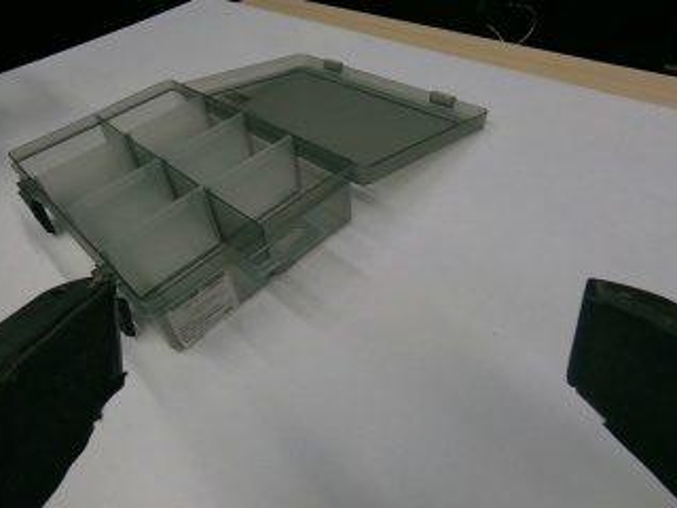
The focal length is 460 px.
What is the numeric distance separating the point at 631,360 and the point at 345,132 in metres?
0.29

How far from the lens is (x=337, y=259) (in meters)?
0.26

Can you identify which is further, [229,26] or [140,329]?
[229,26]

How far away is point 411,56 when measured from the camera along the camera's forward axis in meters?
0.44

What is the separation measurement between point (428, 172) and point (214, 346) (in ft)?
0.58

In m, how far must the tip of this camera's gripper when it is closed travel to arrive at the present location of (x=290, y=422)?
0.10

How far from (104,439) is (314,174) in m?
0.18

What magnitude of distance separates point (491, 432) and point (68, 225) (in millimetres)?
225

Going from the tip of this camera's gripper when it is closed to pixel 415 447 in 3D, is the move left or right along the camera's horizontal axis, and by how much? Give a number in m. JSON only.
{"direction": "right", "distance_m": 0.031}

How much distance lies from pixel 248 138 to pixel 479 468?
0.24 m

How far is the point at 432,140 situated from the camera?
1.027 feet

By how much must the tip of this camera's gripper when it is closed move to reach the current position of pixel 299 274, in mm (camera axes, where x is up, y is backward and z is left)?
(-5, -138, 21)

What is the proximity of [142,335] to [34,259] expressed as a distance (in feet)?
0.36

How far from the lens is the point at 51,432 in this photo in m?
0.07

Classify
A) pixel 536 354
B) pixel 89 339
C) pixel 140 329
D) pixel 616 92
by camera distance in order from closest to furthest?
1. pixel 89 339
2. pixel 536 354
3. pixel 140 329
4. pixel 616 92

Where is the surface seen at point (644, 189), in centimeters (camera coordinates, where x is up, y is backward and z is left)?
(3.7, -27.6, -17.2)

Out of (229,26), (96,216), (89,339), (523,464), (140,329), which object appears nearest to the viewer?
(89,339)

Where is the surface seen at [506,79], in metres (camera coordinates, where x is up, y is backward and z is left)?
(0.142, -0.387, -0.136)

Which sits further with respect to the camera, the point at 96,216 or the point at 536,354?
the point at 96,216

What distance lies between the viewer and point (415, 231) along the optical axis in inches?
10.53

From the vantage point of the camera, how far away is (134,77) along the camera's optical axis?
47.5 centimetres

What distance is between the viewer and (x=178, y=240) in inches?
9.65

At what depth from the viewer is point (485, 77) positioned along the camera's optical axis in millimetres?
394

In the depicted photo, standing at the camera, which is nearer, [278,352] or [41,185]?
[278,352]

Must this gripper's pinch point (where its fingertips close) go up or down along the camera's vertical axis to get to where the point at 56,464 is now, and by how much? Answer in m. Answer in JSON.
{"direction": "down", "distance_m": 0.025}

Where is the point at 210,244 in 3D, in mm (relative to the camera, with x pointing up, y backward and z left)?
(6, -264, 75)

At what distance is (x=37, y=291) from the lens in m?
0.26
